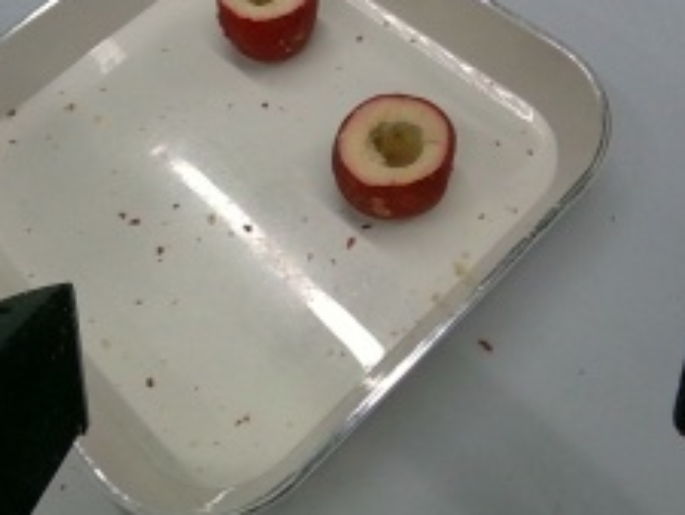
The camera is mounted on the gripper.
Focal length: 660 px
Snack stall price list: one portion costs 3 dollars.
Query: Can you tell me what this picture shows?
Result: Two red-skinned, hollowed-out pieces that look like cored fruit sit in a shiny-rimmed white tray scattered with small reddish crumbs, with dark gripper parts at the edges.
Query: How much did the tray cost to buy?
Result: I can't tell its price from a photo.
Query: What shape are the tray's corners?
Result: The tray's corners are rounded.
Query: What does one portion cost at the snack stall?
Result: 3 dollars
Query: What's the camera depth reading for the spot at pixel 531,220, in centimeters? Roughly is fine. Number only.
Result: 16
